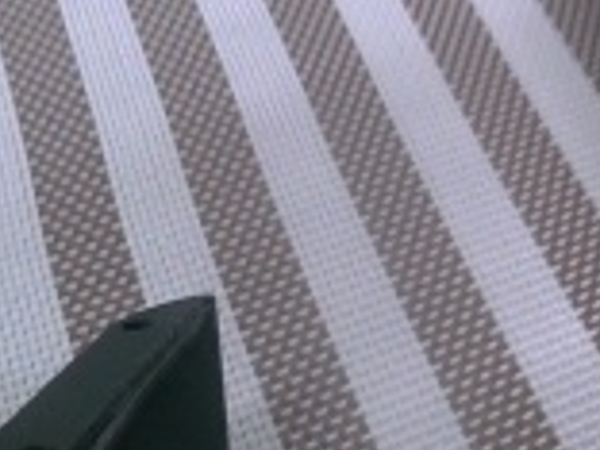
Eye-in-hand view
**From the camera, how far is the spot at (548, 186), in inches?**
Estimated at 5.0 inches.

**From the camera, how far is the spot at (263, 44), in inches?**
Estimated at 5.9 inches.

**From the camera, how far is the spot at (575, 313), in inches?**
Estimated at 4.5 inches.

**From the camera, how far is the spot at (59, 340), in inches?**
Estimated at 4.9 inches.

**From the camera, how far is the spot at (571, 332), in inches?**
Estimated at 4.5 inches.

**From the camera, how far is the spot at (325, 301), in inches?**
Estimated at 4.8 inches.

